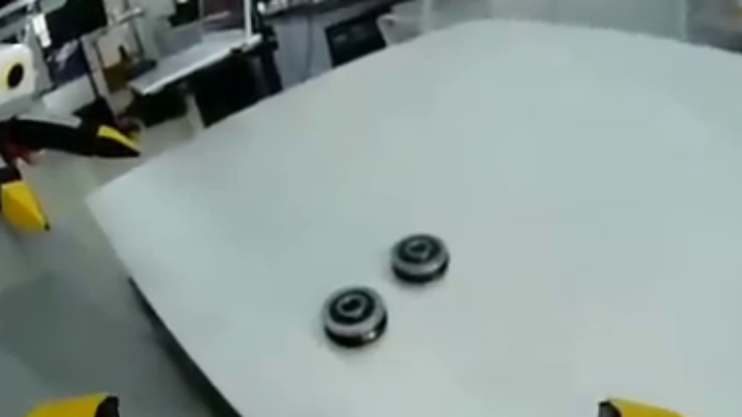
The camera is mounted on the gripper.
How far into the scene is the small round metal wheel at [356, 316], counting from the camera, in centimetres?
26.1 cm
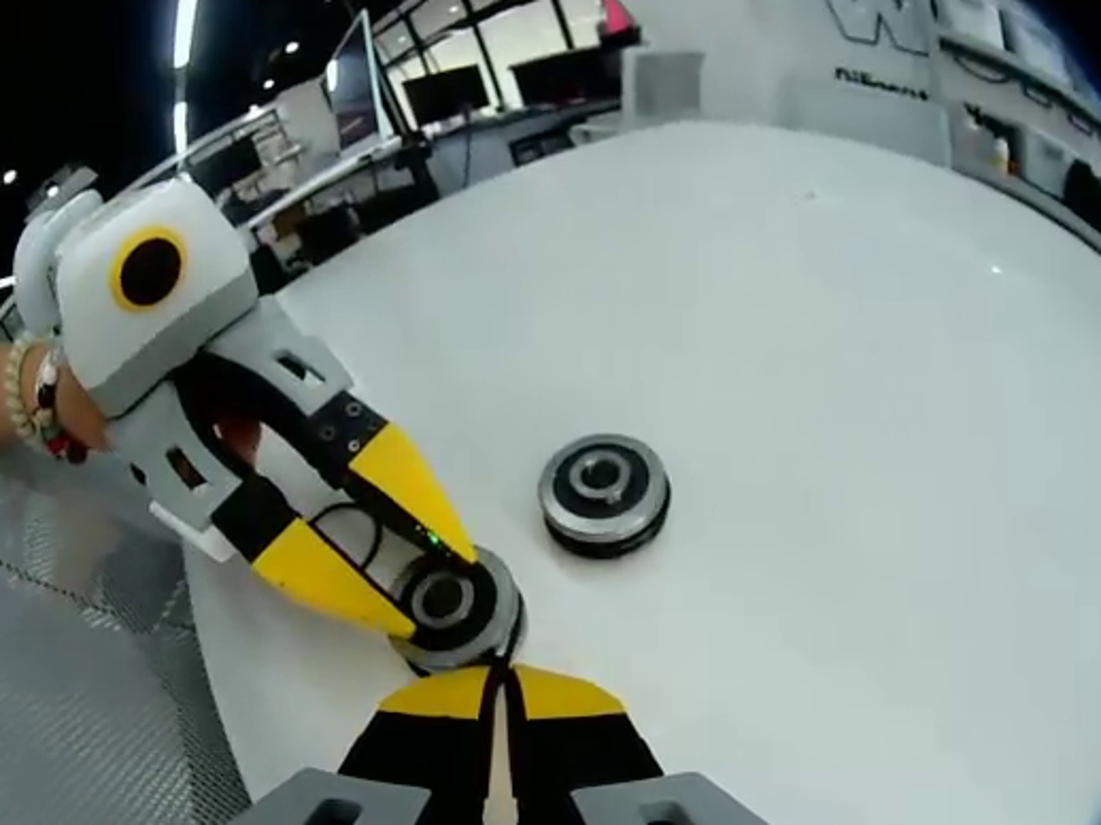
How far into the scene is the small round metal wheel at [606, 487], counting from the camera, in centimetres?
13.9 cm
